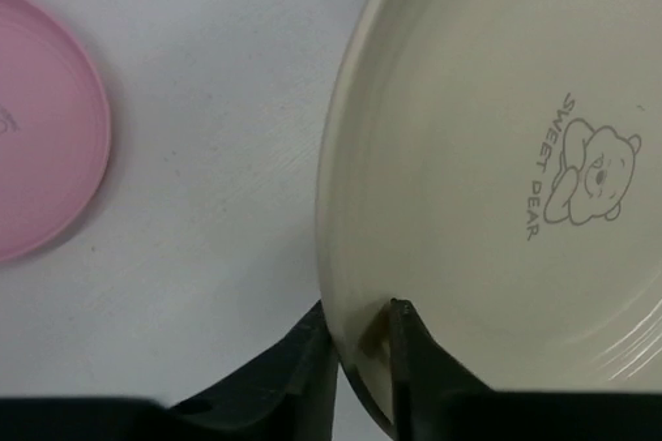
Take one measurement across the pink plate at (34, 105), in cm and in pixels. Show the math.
Physical size ≈ 17.0 cm
Opposite edges: (35, 7), (35, 247)
Size in pixels = 247 - 7 = 240 px
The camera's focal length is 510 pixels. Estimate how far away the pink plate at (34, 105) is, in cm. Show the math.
Depth = focal length × physical size / size in pixels = 510 × 17.0 / 240 = 36.1 cm
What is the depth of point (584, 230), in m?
0.180
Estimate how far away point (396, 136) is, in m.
0.132
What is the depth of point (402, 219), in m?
0.141
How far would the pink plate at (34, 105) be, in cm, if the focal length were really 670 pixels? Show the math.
Depth = focal length × physical size / size in pixels = 670 × 17.0 / 240 = 47.5 cm
